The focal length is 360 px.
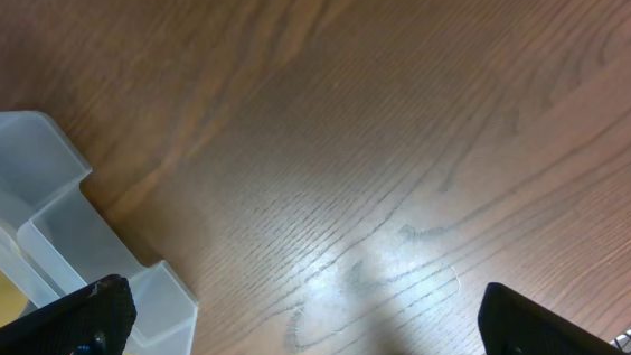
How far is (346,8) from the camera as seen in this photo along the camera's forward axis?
0.905 feet

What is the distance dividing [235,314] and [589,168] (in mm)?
354

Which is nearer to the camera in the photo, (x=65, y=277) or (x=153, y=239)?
(x=65, y=277)

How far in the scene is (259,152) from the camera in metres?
0.307

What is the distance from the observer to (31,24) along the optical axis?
0.867ft

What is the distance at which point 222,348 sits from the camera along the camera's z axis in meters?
0.369

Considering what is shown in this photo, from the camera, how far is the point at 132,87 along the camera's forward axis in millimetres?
284

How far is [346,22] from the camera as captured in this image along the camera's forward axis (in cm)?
27.9

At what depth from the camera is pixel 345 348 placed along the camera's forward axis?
0.378m

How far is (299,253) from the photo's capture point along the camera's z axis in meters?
0.339

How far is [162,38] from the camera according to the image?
0.274 metres

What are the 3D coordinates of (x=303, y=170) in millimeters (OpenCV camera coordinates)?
(-10, -6, 314)

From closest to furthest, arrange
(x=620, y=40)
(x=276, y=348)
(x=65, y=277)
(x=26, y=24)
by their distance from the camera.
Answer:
(x=65, y=277), (x=26, y=24), (x=620, y=40), (x=276, y=348)

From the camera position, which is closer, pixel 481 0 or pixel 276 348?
pixel 481 0

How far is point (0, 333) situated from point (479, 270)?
0.371 metres

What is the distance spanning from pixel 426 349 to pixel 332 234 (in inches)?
6.74

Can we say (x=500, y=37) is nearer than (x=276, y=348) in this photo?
Yes

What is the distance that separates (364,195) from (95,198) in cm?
23.7

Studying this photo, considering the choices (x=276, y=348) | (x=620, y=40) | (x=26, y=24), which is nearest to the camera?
(x=26, y=24)

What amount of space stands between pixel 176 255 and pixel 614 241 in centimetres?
41.7

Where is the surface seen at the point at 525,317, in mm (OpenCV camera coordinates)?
(44, 30, 78)

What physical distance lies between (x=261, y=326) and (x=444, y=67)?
11.56 inches

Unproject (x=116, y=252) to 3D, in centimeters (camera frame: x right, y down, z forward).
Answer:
(-18.1, 6.8, 32.2)
